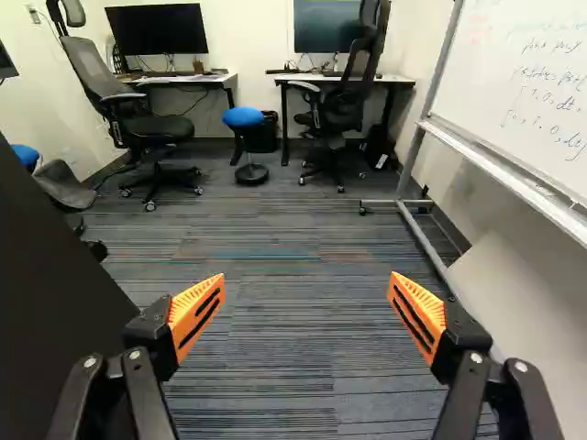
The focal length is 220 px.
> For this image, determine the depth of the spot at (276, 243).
The spot at (276, 243) appears at a camera distance of 4.8 ft.
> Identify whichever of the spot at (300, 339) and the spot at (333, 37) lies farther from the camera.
Between the spot at (333, 37) and the spot at (300, 339), the one that lies farther from the camera is the spot at (333, 37).
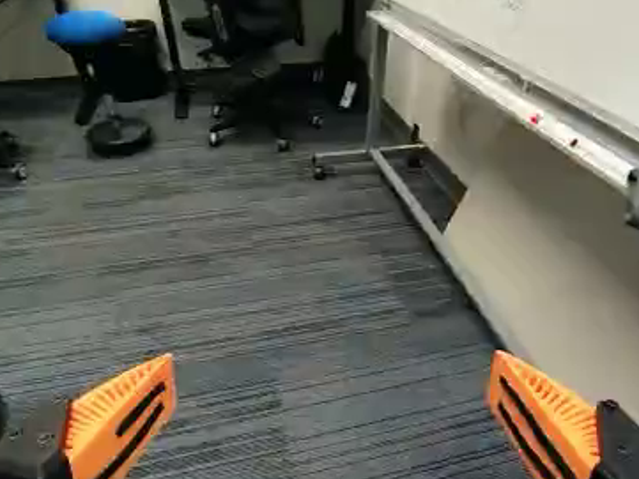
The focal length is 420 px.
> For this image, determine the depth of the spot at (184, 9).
The spot at (184, 9) appears at a camera distance of 9.1 ft.
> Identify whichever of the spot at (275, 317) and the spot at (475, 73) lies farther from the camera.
Between the spot at (475, 73) and the spot at (275, 317), the one that lies farther from the camera is the spot at (275, 317).
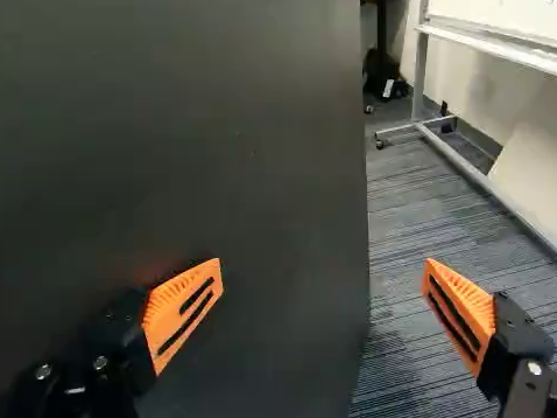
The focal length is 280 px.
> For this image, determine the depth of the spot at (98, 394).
The spot at (98, 394) appears at a camera distance of 0.3 ft.
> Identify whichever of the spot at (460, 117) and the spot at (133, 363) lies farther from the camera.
Between the spot at (133, 363) and the spot at (460, 117), the one that lies farther from the camera is the spot at (460, 117).
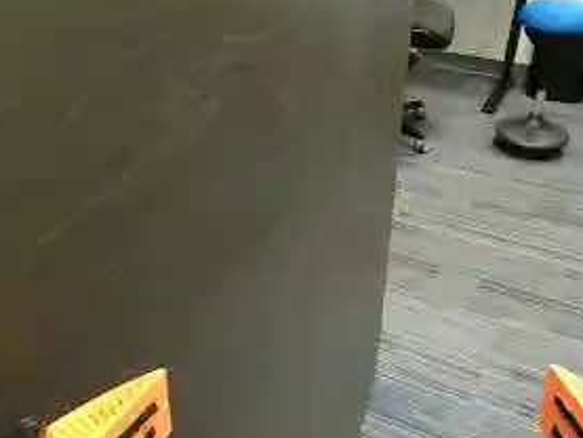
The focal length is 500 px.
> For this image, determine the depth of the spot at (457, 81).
The spot at (457, 81) appears at a camera distance of 9.9 ft.
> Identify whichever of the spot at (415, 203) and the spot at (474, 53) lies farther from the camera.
Between the spot at (474, 53) and the spot at (415, 203), the one that lies farther from the camera is the spot at (474, 53).
